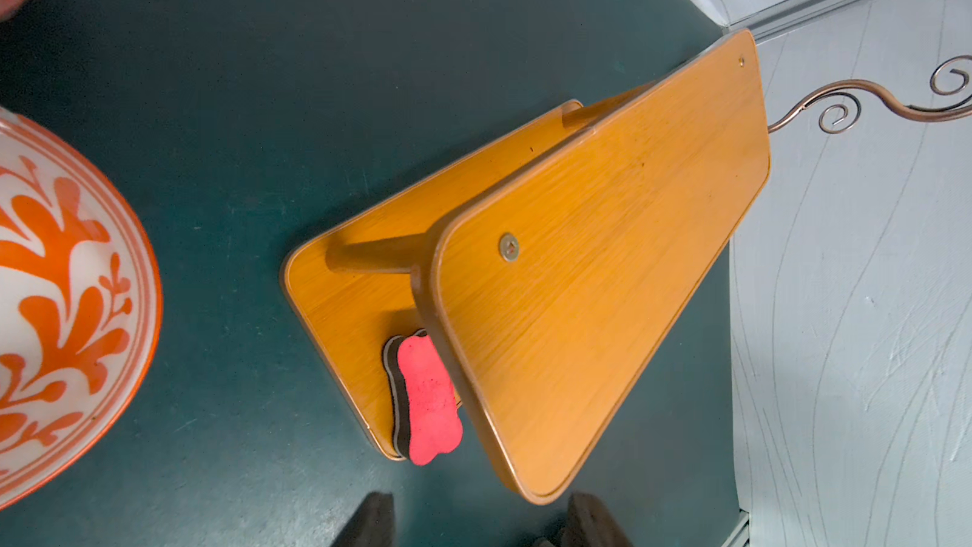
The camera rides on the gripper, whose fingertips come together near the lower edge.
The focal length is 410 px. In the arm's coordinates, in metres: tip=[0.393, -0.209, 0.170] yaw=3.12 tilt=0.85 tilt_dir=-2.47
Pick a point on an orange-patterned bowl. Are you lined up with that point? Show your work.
Orange-patterned bowl: pixel (34, 287)
Where the gripper would land if lowered vertically: (284, 397)
Offset right in the picture ≈ -0.088 m
Offset up in the picture ≈ 0.052 m
Picture right, in the arm's axes = (cos(yaw), sin(yaw)) = (cos(3.12), sin(3.12)) = (-1.000, 0.022)
Picture up, in the arm's axes = (-sin(yaw), cos(yaw)) = (-0.022, -1.000)
Move = offset right × picture right + offset up × picture up = -0.088 × (-1.000, 0.022) + 0.052 × (-0.022, -1.000) = (0.087, -0.054) m
Goal = tip + move = (0.393, -0.209) + (0.087, -0.054) = (0.480, -0.263) m
Length of the move = √(0.087² + (-0.054)²) = 0.102 m
Lined up (within 0.02 m)? 0.102 ≥ 0.02, so no
